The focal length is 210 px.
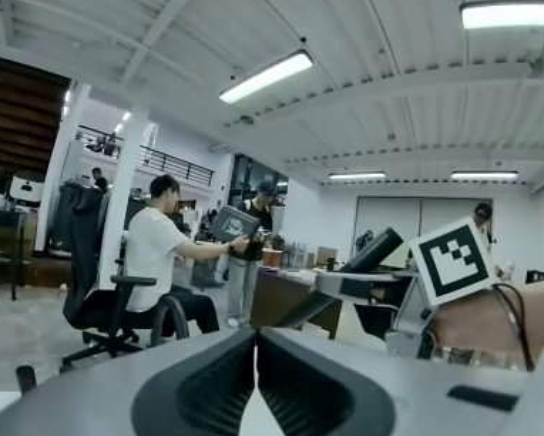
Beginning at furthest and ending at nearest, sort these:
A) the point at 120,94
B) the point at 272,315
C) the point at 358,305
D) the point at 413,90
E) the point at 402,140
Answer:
the point at 402,140
the point at 120,94
the point at 413,90
the point at 272,315
the point at 358,305

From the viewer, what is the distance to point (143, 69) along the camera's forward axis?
224.7 centimetres

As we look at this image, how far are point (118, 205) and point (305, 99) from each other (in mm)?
2906

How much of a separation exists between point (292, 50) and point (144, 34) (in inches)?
63.69

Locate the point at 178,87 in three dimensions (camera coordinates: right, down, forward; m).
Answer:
(-1.329, -1.922, 2.695)

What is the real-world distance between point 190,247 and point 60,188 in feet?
8.438

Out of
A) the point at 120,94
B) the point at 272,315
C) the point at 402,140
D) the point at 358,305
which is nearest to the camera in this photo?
the point at 358,305

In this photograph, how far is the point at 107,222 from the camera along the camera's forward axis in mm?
2349

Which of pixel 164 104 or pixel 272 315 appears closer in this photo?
pixel 272 315

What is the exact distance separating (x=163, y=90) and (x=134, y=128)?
769mm

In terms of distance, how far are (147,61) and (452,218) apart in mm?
6139

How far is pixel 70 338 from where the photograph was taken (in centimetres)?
116.3

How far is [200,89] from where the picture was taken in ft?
8.919

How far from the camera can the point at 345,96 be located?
2.378 m

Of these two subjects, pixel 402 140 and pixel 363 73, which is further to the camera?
pixel 402 140

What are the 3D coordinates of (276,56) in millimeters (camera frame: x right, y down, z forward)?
(83, -1769, 2045)

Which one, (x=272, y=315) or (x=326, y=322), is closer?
(x=272, y=315)

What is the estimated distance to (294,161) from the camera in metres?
5.053

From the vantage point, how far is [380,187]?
4870 millimetres

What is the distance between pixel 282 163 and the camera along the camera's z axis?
198.09 inches

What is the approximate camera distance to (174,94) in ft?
9.412

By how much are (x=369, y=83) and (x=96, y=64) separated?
11.279ft

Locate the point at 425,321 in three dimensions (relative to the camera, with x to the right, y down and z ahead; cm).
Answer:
(15.2, 10.0, 17.8)
